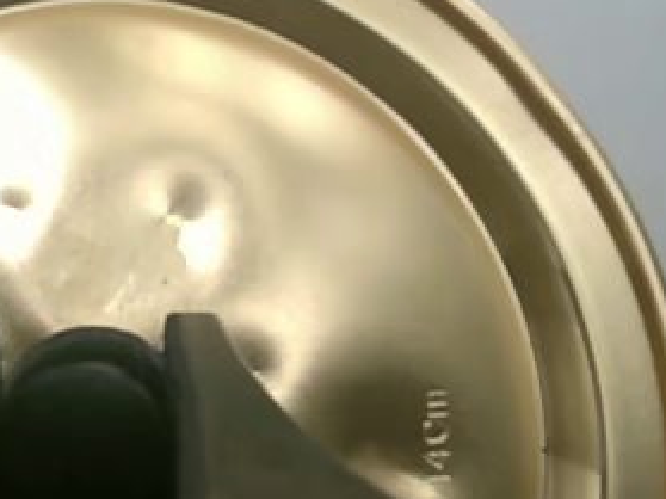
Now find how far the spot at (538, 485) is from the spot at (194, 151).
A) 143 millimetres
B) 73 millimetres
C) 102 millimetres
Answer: B) 73 millimetres
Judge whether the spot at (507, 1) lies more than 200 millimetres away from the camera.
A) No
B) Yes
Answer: B) Yes
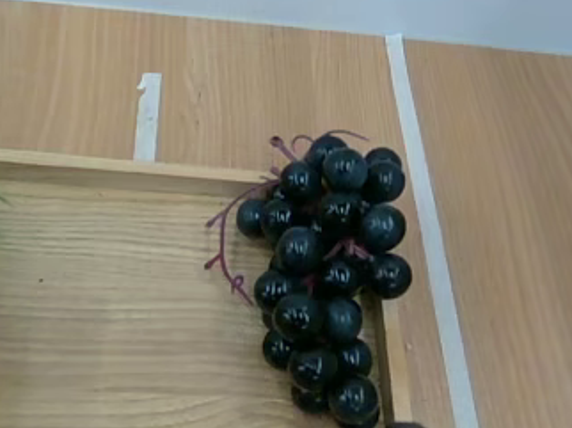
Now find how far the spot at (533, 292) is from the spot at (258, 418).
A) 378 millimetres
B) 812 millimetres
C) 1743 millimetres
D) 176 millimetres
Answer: D) 176 millimetres
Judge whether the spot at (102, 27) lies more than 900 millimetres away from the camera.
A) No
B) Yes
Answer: A) No
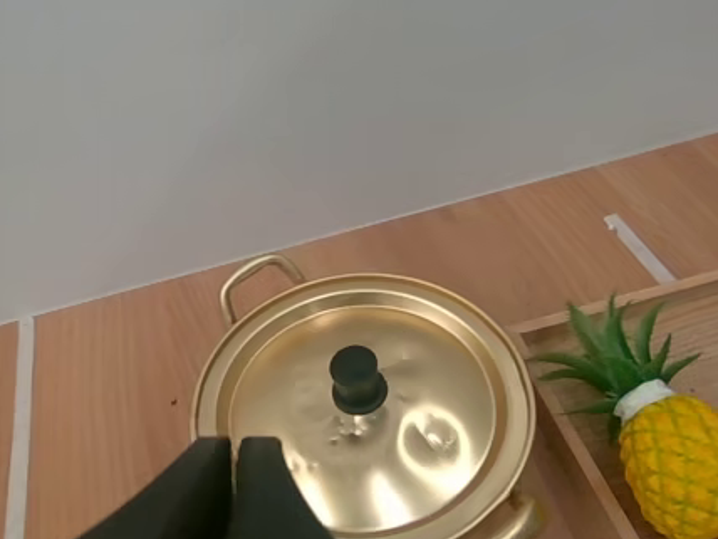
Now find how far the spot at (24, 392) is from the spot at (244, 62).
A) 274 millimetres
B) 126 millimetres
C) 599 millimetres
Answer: A) 274 millimetres
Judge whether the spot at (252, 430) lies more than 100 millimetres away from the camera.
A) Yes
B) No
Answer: A) Yes
